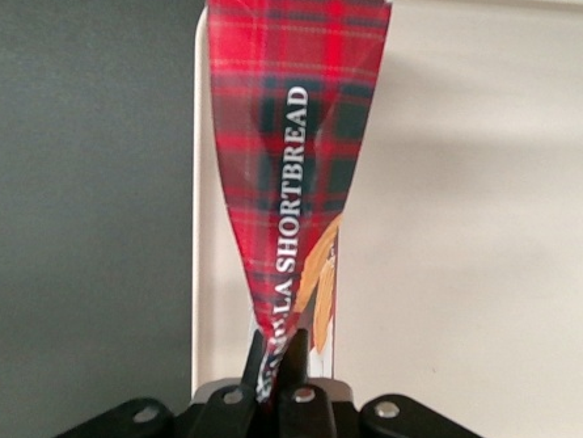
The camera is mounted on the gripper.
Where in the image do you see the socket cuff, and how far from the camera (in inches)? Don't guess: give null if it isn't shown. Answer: null
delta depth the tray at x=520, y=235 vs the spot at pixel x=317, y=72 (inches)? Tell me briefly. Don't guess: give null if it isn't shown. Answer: The tray at x=520, y=235 sits 6.7 in further back.
